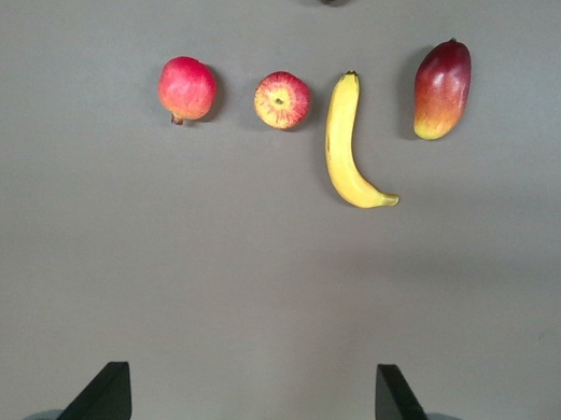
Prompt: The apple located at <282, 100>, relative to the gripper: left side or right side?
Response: right

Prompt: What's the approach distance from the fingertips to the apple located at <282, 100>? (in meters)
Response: approx. 0.381 meters

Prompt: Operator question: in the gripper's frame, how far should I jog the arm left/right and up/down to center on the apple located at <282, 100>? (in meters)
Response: 0.014 meters right and 0.191 meters up

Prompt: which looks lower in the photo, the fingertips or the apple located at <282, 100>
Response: the fingertips

